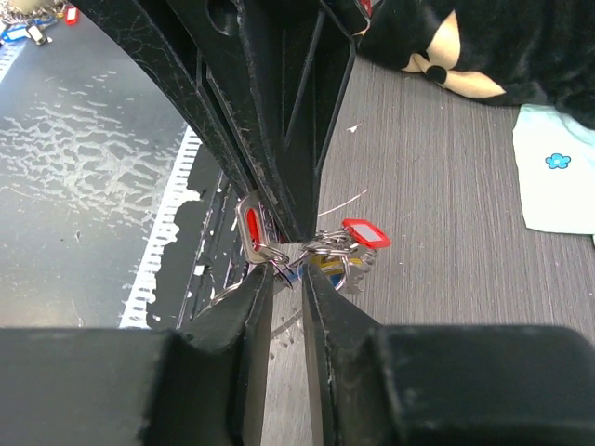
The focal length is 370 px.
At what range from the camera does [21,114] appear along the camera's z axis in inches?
21.62

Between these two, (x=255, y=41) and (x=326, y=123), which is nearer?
(x=255, y=41)

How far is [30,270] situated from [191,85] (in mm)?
453

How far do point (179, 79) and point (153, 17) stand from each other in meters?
0.02

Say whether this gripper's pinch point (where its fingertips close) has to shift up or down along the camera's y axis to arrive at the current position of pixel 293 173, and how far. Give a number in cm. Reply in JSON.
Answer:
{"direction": "up", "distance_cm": 3.7}

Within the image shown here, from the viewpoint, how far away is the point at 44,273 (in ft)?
1.44

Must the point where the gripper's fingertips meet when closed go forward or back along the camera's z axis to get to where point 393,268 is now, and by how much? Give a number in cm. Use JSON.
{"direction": "forward", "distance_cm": 26.6}

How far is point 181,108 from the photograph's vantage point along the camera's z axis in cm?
11.6

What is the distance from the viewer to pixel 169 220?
45.7cm

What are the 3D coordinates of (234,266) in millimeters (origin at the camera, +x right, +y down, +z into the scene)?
(-68, 46, 429)

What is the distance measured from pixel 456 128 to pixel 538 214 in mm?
149

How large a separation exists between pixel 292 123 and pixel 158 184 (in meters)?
0.40

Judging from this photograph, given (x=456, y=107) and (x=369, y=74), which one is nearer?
(x=456, y=107)

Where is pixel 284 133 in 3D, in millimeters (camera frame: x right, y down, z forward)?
(-3, -32, 123)

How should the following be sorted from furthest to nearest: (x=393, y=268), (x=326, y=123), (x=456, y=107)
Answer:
(x=456, y=107)
(x=393, y=268)
(x=326, y=123)

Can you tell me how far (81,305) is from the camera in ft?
1.38

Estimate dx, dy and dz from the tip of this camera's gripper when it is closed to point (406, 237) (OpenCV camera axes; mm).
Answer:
(136, -6, 280)

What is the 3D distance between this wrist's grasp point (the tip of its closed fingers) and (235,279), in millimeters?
283

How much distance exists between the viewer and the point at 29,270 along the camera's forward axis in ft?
1.45

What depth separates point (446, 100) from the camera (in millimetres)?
506

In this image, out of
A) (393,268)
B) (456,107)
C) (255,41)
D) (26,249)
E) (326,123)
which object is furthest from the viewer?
(456,107)

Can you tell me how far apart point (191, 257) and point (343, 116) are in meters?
0.28

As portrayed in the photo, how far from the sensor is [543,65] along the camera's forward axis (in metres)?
0.43

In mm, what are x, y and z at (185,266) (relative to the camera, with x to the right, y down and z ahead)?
(-127, 46, 432)

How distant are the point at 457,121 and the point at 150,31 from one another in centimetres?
47.9

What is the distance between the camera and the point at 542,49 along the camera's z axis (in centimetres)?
42.0
